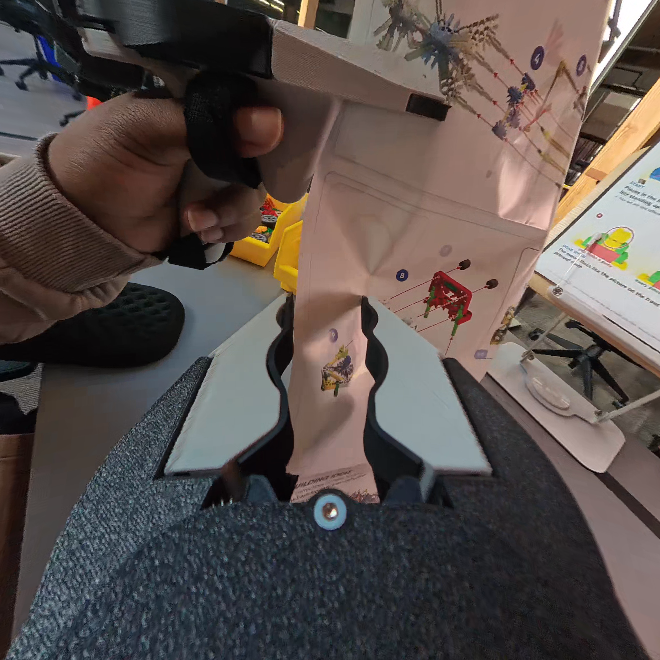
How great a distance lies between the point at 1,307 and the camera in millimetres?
170

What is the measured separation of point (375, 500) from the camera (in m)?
0.20

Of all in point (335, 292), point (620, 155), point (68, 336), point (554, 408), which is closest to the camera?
point (335, 292)

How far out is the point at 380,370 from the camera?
98mm

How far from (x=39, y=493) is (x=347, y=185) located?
11.89 inches

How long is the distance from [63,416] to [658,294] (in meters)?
0.66

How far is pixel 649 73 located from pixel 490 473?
212.22 inches

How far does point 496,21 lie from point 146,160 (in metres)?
0.15

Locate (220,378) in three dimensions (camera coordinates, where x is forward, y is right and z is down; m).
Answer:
(0.086, -0.033, 0.014)

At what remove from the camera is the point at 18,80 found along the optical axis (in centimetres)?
259.5

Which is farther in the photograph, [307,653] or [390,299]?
[390,299]

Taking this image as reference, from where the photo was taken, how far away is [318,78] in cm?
9.9

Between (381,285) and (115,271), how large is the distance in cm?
16.5

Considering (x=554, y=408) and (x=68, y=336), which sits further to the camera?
(x=554, y=408)

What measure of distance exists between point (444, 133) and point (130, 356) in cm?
33.3

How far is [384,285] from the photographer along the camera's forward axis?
138 mm

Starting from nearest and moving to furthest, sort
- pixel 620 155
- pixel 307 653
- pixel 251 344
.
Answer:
1. pixel 307 653
2. pixel 251 344
3. pixel 620 155

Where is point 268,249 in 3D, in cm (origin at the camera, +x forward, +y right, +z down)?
(47.6, -10.3, -13.5)

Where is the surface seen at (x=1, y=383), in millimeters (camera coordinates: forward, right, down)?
(347, -396, 64)

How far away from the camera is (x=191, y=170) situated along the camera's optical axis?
5.85 inches

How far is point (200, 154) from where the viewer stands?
12.1cm

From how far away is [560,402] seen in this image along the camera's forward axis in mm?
474

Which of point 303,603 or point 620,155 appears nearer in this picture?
point 303,603
